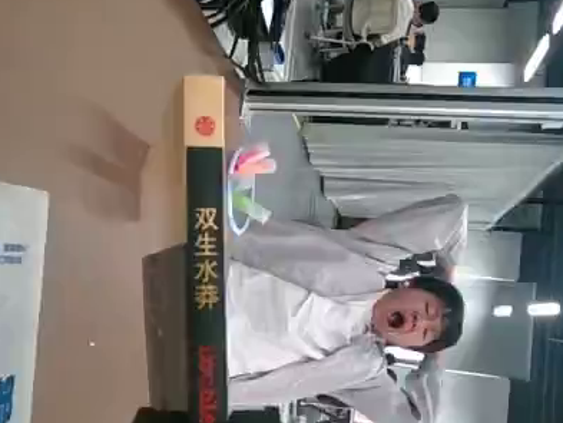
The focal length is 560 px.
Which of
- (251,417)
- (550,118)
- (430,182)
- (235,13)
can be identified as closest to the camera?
(251,417)

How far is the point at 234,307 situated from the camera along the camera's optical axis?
1.276 m

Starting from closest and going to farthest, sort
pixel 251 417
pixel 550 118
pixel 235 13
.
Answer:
pixel 251 417
pixel 235 13
pixel 550 118

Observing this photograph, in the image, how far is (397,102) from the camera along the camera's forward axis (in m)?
0.842

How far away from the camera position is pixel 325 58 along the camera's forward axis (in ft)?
17.168

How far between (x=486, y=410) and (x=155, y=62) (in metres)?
6.158

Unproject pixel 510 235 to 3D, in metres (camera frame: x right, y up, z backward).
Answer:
(2.434, -0.273, -6.073)

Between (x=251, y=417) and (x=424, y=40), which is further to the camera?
(x=424, y=40)

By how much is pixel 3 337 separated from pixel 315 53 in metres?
5.162

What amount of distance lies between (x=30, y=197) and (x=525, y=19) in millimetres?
6505

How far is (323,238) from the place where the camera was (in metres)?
1.384

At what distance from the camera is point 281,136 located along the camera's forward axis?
4.051 m

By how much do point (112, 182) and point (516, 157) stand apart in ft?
15.690

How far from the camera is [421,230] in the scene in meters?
1.340

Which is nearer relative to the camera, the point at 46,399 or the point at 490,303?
the point at 46,399

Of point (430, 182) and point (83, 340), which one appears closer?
point (83, 340)

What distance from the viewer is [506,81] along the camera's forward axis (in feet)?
19.421

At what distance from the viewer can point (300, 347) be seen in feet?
4.298

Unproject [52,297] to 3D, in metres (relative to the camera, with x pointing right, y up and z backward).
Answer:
(-0.179, -0.067, -0.417)

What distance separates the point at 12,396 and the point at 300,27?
473.0 cm

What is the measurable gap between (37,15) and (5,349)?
233 mm

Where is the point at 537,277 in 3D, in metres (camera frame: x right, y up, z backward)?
(2.667, -0.700, -5.916)

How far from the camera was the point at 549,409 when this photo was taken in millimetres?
5680
